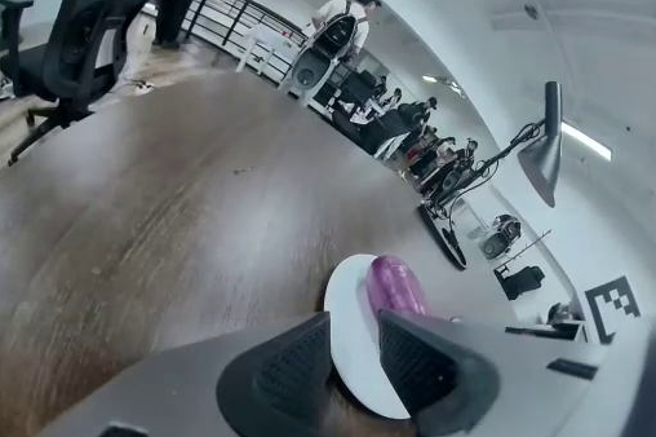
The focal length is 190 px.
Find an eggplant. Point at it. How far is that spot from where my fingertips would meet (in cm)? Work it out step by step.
Where the fingertips would meet: at (366, 307), depth ≈ 11.0 cm
Eggplant: at (397, 283), depth ≈ 16.1 cm
Ahead = object depth − fingertip depth = 16.1 − 11.0 = 5.1 cm
Right of the fingertips ≈ 3.0 cm
Down from the fingertips ≈ 0.4 cm
Total distance = √(ahead² + right² + down²) = √(5.1² + 3.0² + 0.4²) = 5.9 cm
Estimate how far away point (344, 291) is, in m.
0.166
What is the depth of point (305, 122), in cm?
39.5
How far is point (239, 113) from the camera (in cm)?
24.6
